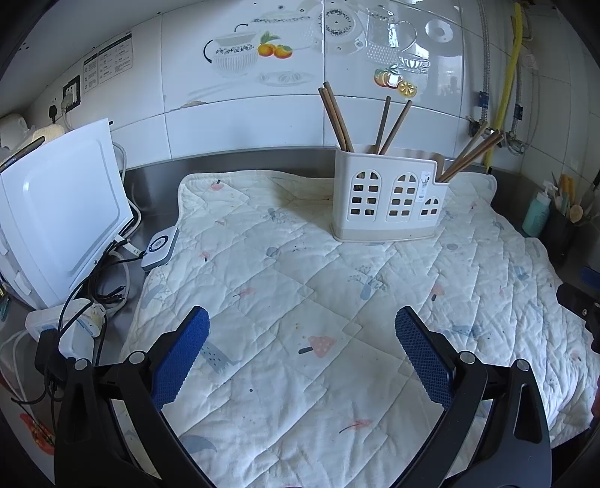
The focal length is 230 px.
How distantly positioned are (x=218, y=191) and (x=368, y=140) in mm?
326

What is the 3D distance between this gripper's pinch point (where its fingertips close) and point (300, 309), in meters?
0.131

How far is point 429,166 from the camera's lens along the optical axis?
29.1 cm

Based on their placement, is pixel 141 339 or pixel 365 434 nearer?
pixel 365 434

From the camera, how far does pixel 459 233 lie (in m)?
0.383

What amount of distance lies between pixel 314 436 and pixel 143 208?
0.569 metres

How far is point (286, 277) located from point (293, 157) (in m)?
0.250

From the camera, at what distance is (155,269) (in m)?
0.286

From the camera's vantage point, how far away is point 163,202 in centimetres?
46.4

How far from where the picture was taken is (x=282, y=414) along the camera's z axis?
158mm

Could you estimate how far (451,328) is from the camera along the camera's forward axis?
0.220 metres

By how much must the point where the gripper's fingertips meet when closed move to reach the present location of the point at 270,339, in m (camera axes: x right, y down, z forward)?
(-0.032, 0.065, 0.092)

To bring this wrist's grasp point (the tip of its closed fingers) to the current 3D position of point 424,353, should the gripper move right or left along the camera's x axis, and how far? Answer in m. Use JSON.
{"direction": "right", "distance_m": 0.051}

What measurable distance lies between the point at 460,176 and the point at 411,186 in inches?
10.59

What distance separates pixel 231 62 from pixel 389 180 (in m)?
0.361

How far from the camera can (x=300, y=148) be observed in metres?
0.428

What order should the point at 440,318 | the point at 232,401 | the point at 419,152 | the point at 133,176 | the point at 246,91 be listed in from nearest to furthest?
the point at 232,401
the point at 440,318
the point at 419,152
the point at 246,91
the point at 133,176

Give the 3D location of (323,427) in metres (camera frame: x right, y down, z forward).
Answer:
(0.018, 0.155, 0.147)

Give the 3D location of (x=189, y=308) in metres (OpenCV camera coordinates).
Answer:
(-0.136, 0.079, 0.249)

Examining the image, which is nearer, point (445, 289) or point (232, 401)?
point (232, 401)

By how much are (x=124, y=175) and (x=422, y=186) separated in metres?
0.576

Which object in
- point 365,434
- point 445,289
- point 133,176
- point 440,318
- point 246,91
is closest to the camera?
point 365,434

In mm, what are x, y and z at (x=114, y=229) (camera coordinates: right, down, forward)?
(-369, -25, 344)

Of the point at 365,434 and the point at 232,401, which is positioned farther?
the point at 232,401

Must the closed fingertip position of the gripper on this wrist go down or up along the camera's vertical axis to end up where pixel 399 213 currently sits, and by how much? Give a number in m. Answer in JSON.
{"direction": "up", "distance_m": 0.080}

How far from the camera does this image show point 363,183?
1.008 feet

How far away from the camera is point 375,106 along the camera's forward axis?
392 millimetres
